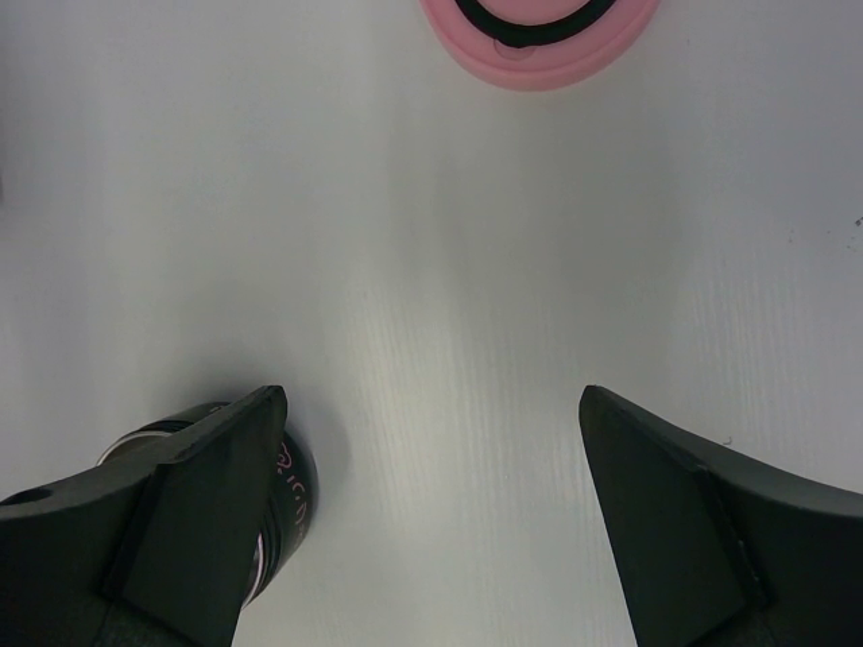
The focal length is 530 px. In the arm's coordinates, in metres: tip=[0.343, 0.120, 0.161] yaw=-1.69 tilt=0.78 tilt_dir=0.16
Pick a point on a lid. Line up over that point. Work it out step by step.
Lid: pixel (540, 46)
Going straight down, the gripper lands at: (506, 331)
Offset right in the image ≈ 0.018 m
Offset up in the image ≈ 0.139 m
Image right, in the arm's axes = (cos(yaw), sin(yaw)) = (cos(-1.69), sin(-1.69)) = (-0.119, -0.993)
Image up, in the arm's axes = (-sin(yaw), cos(yaw)) = (0.993, -0.119)
Move = offset right × image right + offset up × image up = 0.018 × (-0.119, -0.993) + 0.139 × (0.993, -0.119) = (0.136, -0.034) m
Target = tip + move = (0.343, 0.120) + (0.136, -0.034) = (0.479, 0.086) m
Distance to move = √(0.136² + (-0.034)²) = 0.140 m
Lined up already (within 0.02 m)? 0.140 ≥ 0.02, so no
